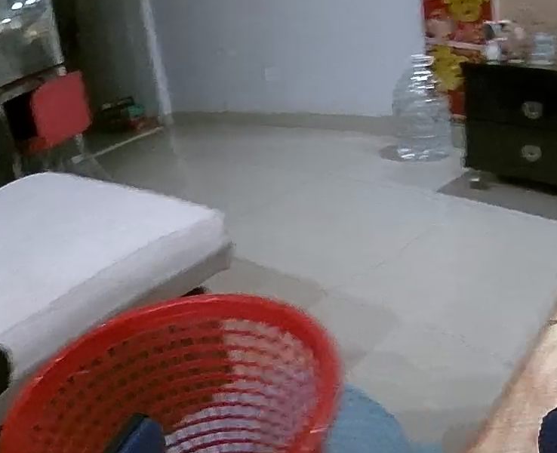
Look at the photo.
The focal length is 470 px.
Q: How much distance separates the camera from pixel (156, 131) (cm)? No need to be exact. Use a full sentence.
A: The z-distance from the camera to pixel (156, 131) is 360 cm.
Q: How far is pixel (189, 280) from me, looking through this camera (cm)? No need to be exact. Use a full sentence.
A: The distance between the lens and pixel (189, 280) is 58 cm.
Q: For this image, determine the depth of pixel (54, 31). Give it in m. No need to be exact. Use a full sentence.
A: In this image, the depth of pixel (54, 31) is roughly 3.03 m.
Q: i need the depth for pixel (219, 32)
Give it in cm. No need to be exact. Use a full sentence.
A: Measured from the camera, pixel (219, 32) is 287 cm away.
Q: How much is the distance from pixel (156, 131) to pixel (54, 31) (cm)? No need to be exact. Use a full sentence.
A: A string stretched from pixel (156, 131) to pixel (54, 31) would measure 120 cm.
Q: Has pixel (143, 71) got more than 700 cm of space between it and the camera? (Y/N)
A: N
